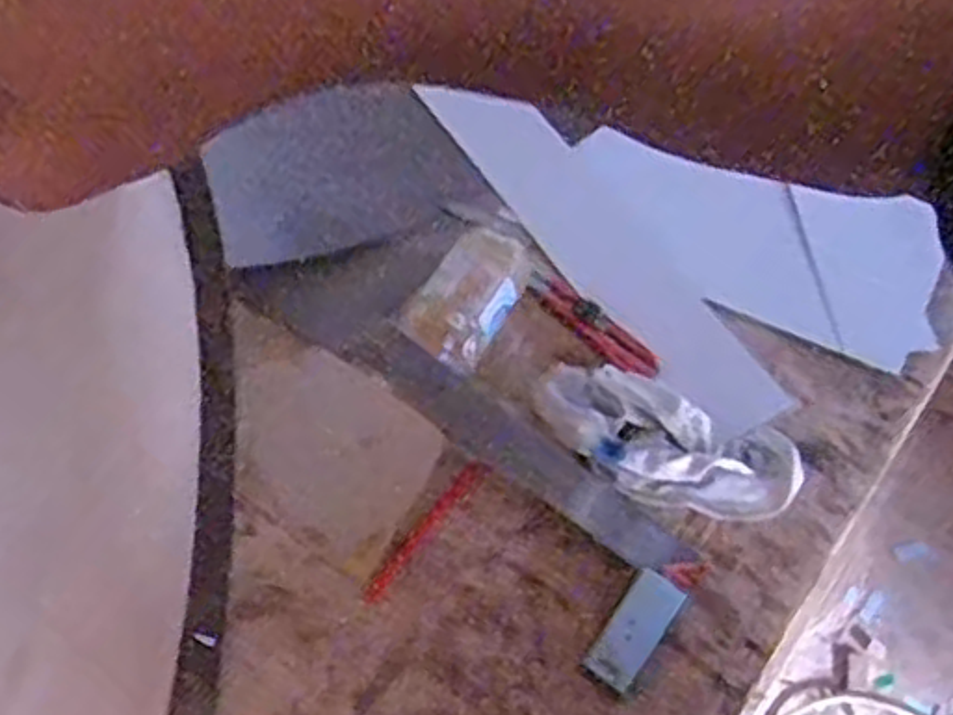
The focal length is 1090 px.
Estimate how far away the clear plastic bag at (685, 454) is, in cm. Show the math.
Edge pixels: (533, 390), (796, 498)
True size ≈ 21.1 cm
Size in pixels = √((796 − 533)² + (498 − 390)²) = 284 px
Depth = focal length × true size / size in pixels = 1090 × 21.1 / 284 = 81.0 cm
